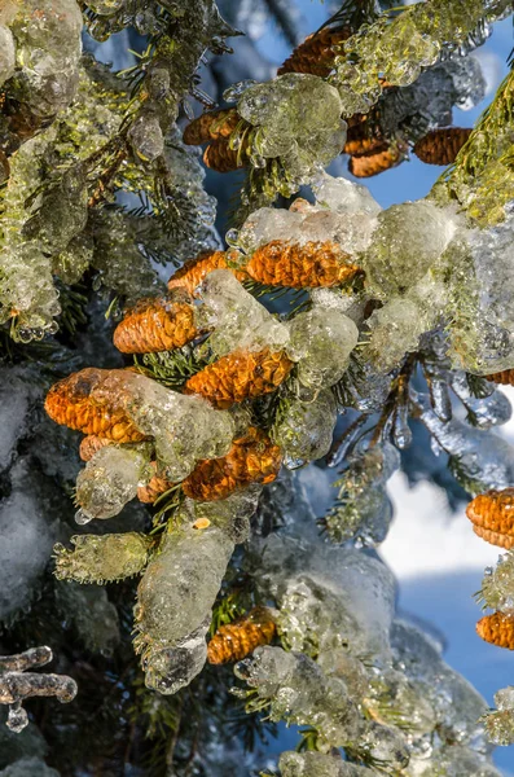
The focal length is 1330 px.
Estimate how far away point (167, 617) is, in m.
0.568
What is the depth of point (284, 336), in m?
0.557
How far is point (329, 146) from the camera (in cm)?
58.8
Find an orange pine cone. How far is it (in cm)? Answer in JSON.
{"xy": [301, 264], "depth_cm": 55.2}
